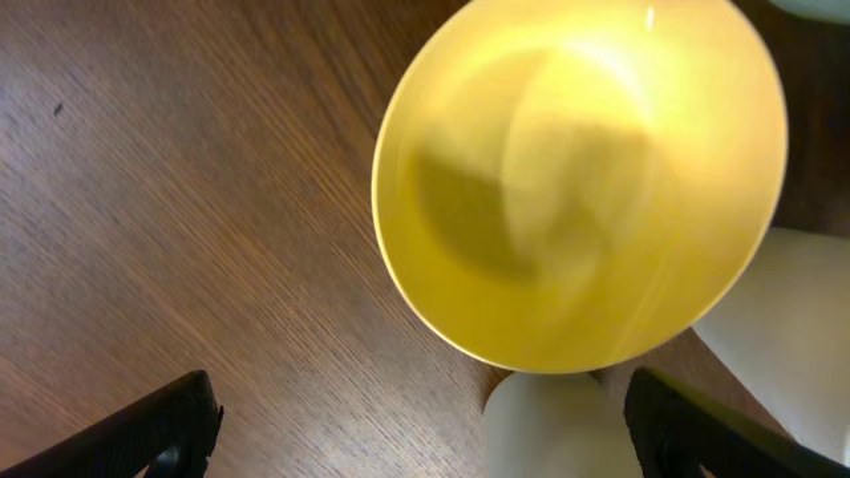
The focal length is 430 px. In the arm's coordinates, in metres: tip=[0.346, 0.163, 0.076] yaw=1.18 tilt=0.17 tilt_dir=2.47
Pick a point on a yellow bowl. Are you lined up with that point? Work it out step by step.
Yellow bowl: pixel (579, 154)
Where the gripper would land: (416, 303)
Error right in the image: about 0.064 m
Error up in the image: about 0.044 m
Image right, in the arm's axes = (cos(yaw), sin(yaw)) = (cos(1.18), sin(1.18)) = (0.381, 0.925)
Image up, in the arm's axes = (-sin(yaw), cos(yaw)) = (-0.925, 0.381)
Move = error right * image right + error up * image up = 0.064 * (0.381, 0.925) + 0.044 * (-0.925, 0.381) = (-0.016, 0.076) m
Target = tip + move = (0.346, 0.163) + (-0.016, 0.076) = (0.330, 0.239) m
Distance to move = sqrt((-0.016)^2 + 0.076^2) = 0.078 m
Lined up (within 0.02 m)? 0.078 >= 0.02, so no
